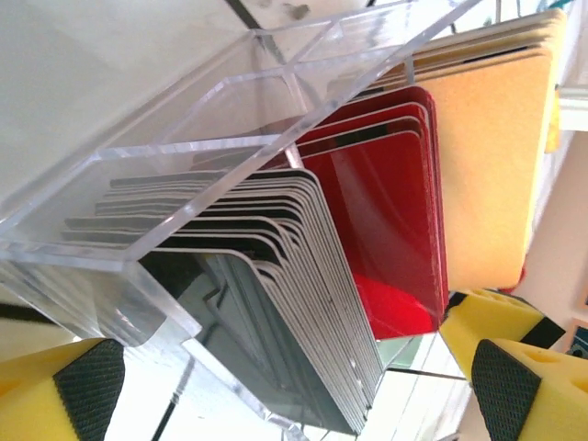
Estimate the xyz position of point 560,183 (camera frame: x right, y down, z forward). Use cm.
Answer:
(55.8, -8.2, 74.7)

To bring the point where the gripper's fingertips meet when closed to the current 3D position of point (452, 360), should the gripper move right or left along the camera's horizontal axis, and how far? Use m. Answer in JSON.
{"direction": "right", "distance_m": 0.202}

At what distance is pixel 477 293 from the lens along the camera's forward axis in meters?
0.21

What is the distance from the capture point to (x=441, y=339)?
38.5 cm

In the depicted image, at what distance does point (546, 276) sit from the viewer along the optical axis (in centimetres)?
70.5

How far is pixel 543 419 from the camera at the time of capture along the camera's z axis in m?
0.07

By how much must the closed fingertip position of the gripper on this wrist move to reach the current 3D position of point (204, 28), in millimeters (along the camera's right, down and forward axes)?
(-25, -87, 5)

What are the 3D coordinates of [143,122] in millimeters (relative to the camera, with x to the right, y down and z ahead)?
(-38, -25, 92)

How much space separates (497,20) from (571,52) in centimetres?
32.4

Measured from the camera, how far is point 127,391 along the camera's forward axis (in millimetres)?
113

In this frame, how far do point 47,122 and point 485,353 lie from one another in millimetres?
114

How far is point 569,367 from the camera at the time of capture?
7.3 centimetres

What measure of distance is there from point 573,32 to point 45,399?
24.20 inches

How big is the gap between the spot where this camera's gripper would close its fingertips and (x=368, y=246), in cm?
3.7

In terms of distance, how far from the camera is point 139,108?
0.09m

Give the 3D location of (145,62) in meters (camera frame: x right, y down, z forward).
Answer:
(-0.037, -0.040, 0.090)

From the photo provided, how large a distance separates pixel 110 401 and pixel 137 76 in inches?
3.16

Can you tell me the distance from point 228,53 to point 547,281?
2.641 ft

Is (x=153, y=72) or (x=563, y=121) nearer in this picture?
(x=153, y=72)

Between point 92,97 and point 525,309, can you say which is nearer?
point 92,97

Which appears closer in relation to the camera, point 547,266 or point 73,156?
point 73,156

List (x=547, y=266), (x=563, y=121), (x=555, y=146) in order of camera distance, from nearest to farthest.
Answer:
(x=555, y=146)
(x=563, y=121)
(x=547, y=266)

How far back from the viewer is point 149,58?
0.09 metres

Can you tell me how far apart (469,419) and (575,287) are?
1.050 feet

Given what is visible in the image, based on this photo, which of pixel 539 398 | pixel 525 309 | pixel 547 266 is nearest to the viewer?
pixel 539 398

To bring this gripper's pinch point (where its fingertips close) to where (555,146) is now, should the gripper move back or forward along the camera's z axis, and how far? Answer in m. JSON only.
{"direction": "forward", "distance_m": 0.357}

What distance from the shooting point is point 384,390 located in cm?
29.3
